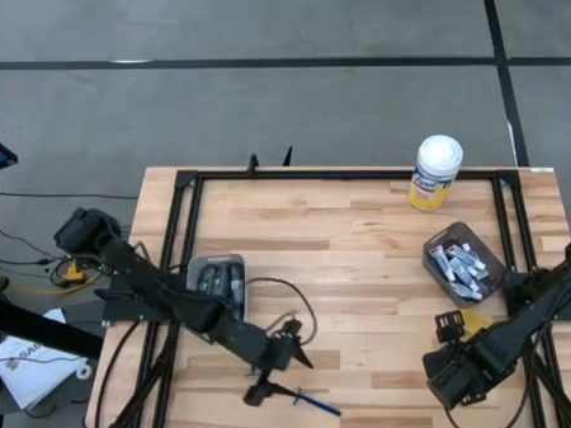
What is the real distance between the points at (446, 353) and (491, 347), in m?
0.153
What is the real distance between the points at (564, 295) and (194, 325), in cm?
61.3
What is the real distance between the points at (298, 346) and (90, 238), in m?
0.428
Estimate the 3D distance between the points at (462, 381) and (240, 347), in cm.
37.4
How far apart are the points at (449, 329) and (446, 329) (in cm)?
0.8
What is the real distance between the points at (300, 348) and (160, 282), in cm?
30.2
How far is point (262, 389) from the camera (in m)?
0.743
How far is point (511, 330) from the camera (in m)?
0.632
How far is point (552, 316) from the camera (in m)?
0.618
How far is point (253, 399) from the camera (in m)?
0.733
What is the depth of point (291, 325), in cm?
81.5
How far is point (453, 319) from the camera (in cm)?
81.9
